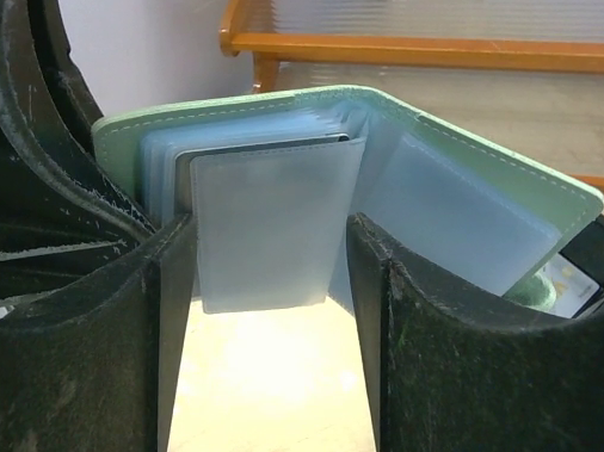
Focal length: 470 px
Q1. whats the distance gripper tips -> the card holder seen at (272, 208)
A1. 0.005 meters

